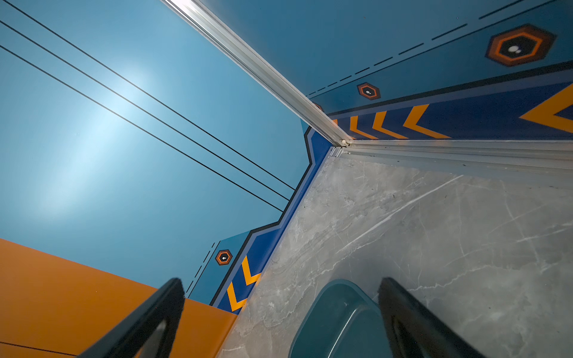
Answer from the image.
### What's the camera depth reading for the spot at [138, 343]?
67 mm

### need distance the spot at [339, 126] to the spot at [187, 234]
505 mm

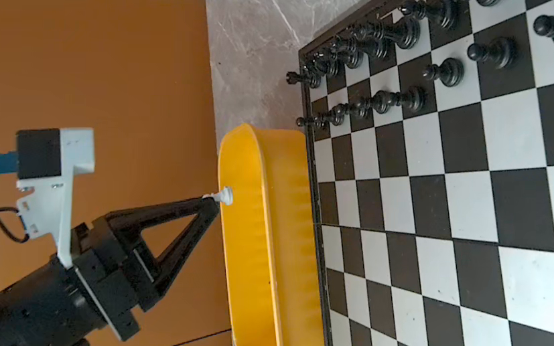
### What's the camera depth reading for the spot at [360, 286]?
366 mm

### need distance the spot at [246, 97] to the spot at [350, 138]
336 mm

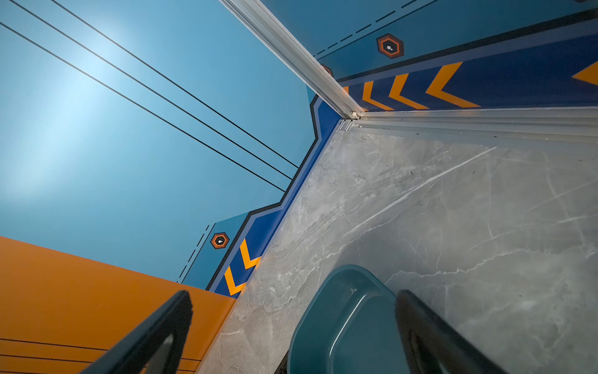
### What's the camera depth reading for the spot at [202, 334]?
594 mm

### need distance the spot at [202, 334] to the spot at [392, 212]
611 mm

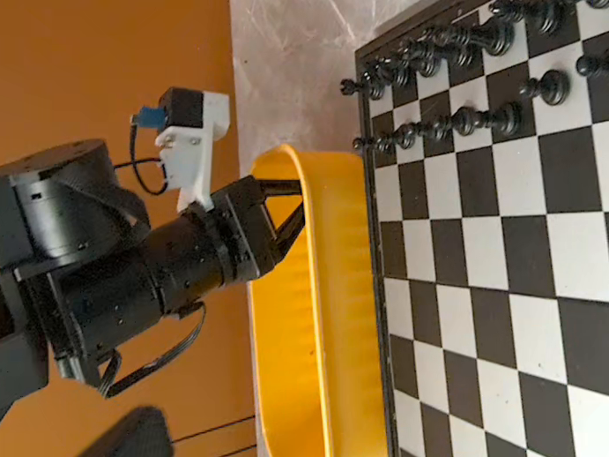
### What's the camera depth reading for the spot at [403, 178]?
396 mm

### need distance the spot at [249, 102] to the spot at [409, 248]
454 mm

